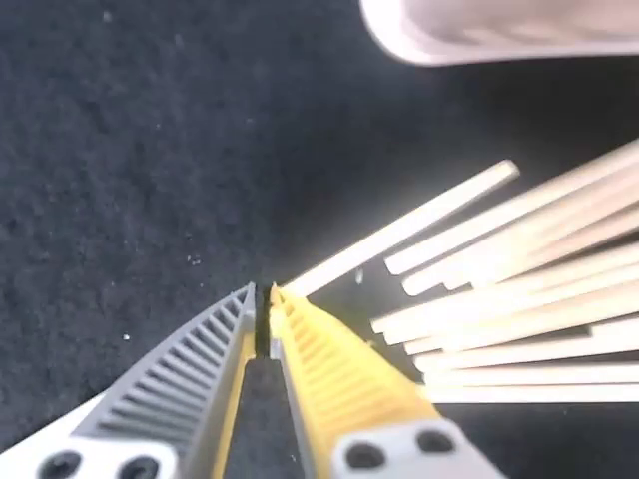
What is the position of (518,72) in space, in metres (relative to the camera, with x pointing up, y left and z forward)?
(0.044, -0.057, 0.124)

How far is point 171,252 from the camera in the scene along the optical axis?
0.140 meters

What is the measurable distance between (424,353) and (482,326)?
21mm

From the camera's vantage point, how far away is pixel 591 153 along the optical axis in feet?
0.432

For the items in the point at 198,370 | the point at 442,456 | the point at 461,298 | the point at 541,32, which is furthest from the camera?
the point at 461,298

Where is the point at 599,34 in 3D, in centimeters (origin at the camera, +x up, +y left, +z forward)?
(5.2, -7.7, 11.9)

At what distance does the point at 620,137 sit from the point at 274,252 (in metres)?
0.106

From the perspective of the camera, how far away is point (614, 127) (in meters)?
0.130

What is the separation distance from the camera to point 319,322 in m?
0.118

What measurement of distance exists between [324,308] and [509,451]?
89mm

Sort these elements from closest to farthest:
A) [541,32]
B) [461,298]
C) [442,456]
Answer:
[442,456] → [541,32] → [461,298]

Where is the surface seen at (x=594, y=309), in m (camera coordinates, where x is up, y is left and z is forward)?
(-0.024, -0.091, 0.145)

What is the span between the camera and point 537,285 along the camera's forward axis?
0.142 metres

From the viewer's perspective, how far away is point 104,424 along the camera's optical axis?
8.0 centimetres

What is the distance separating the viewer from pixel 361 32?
0.390 ft

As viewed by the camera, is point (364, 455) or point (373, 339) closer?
point (364, 455)

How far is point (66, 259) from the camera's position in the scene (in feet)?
0.460

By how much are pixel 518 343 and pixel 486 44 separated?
0.093 m

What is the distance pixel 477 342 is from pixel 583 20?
0.097 m

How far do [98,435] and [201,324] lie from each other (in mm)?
38

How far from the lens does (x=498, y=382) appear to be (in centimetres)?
15.4

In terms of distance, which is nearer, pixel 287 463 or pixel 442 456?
pixel 442 456

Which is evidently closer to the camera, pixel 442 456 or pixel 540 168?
pixel 442 456
